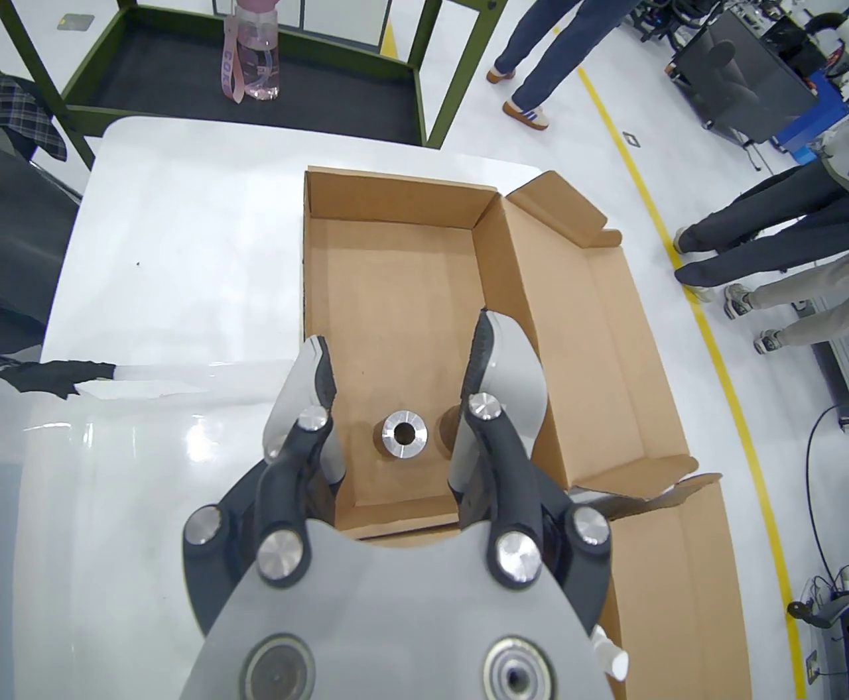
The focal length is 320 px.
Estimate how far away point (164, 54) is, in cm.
60.7
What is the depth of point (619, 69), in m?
2.192
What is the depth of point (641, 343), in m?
0.428
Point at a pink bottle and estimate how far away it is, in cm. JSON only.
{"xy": [257, 15], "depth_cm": 51.0}
